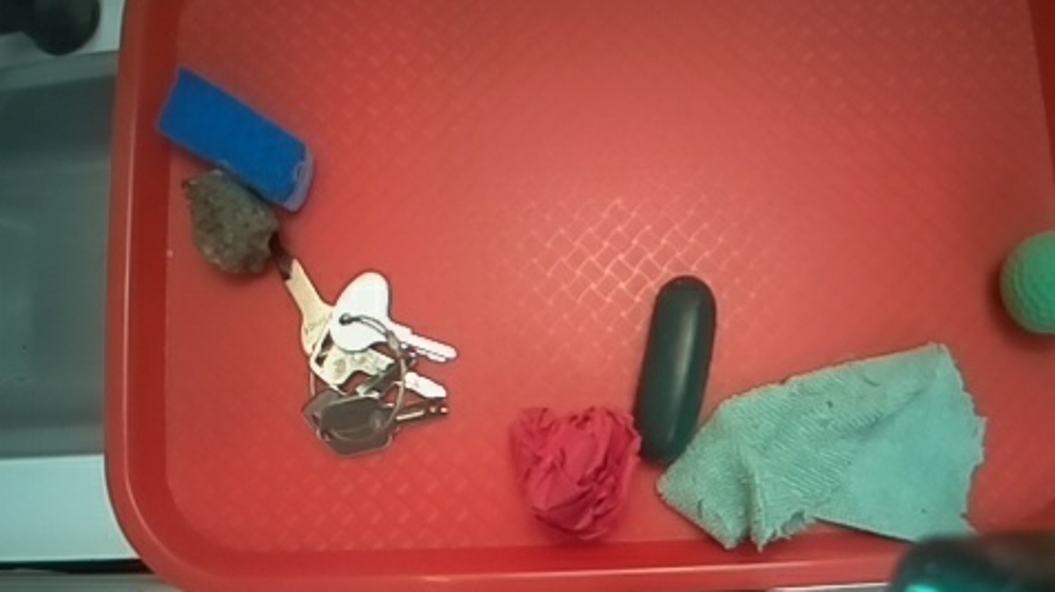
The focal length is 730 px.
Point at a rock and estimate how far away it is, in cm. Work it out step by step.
Pixel: (233, 220)
Endpoints: (223, 172), (244, 274)
Apparent span = √((244 − 223)² + (274 − 172)²) = 104 px
True span ≈ 3.9 cm
Depth = focal length × true span / apparent span = 730 × 3.9 / 104 = 27.4 cm
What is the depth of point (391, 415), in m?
0.282
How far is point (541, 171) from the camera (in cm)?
29.7
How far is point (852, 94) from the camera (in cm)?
30.3
